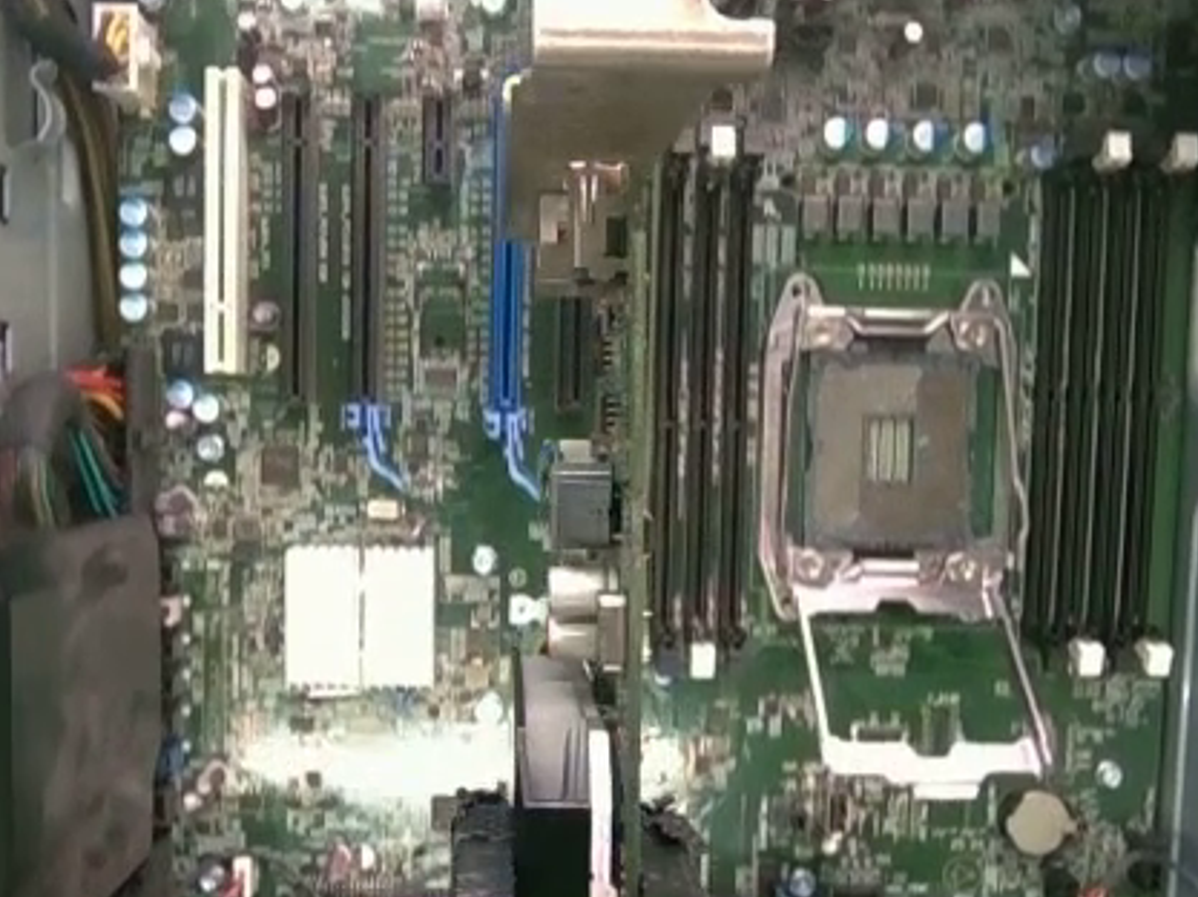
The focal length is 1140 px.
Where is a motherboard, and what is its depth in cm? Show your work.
Location: (851, 395)
Edge pixels: (168, 398), (1179, 398)
Apparent size = 1179 - 168 = 1011 px
Physical size ≈ 30.3 cm
Distance from the camera = focal length * physical size / apparent size = 1140 * 30.3 / 1011 = 34.2 cm
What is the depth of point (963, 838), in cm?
35.1
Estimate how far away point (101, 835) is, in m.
0.282
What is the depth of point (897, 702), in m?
0.347
